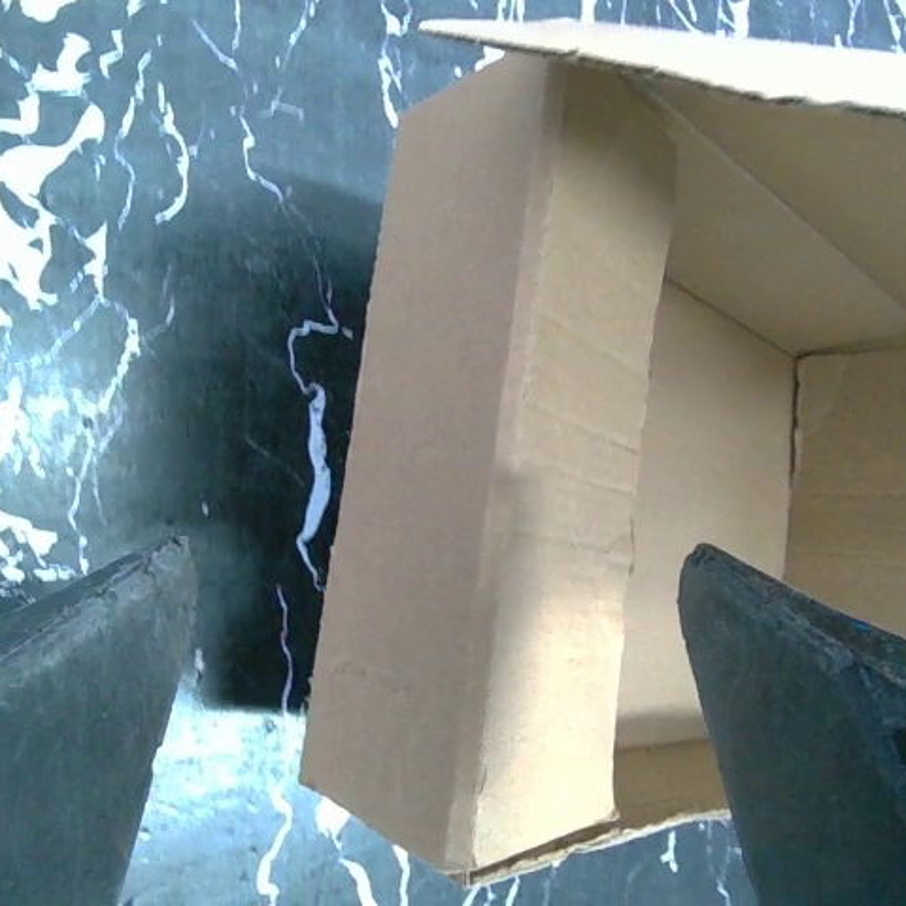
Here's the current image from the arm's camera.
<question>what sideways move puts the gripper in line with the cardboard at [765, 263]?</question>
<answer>0.108 meters to the right</answer>
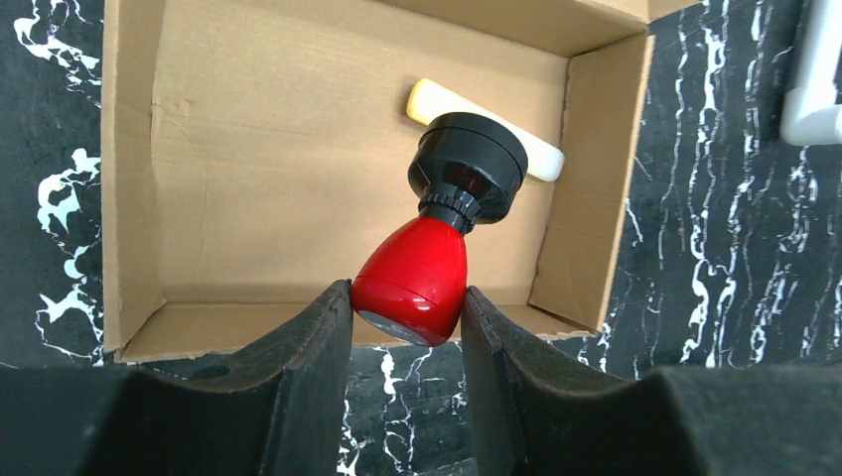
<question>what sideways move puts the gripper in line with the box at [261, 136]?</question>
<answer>0.079 meters to the left</answer>
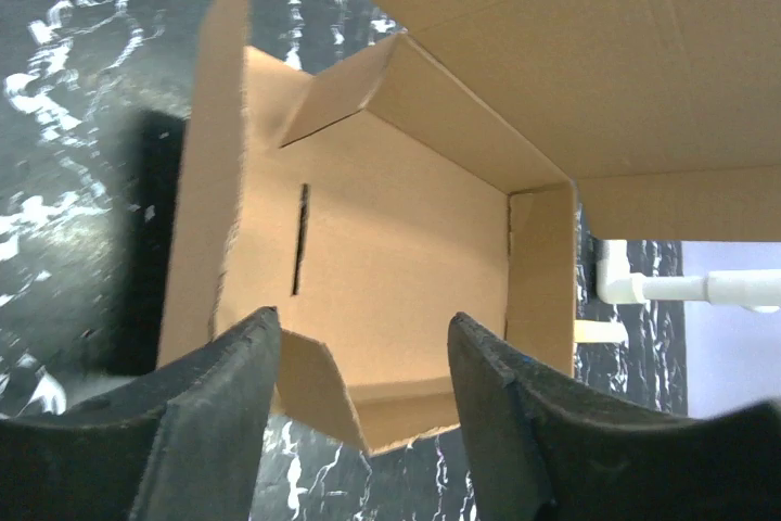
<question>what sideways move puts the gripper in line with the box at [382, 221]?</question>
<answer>0.011 meters to the right</answer>
